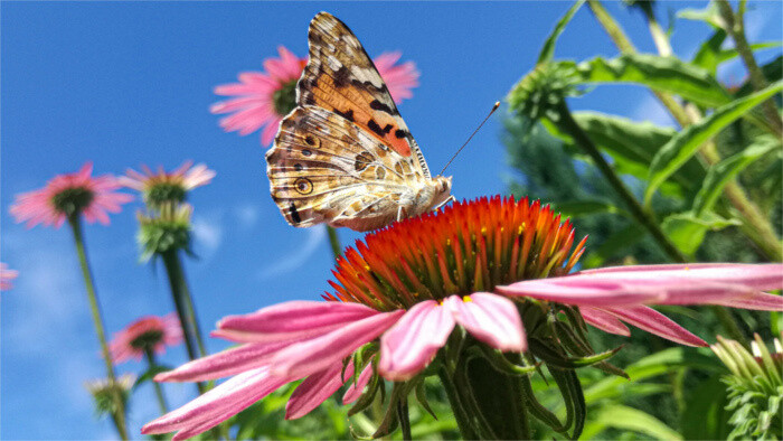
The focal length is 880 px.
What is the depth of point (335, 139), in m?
0.179
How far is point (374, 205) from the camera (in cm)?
17.2
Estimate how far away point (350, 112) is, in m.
0.178
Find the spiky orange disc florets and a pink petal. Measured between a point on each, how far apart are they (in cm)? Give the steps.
Spiky orange disc florets: at (456, 254), depth: about 12.8 cm
Pink petal: at (581, 291), depth: about 11.2 cm
Gap across the image: about 1.5 cm
Depth gap = 12.8 - 11.2 = 1.6 cm
Straight-line distance = sqrt(gap across the image^2 + depth gap^2) = sqrt(1.5^2 + 1.6^2) = 2.2 cm
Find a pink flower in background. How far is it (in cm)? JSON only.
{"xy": [282, 86], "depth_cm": 32.9}
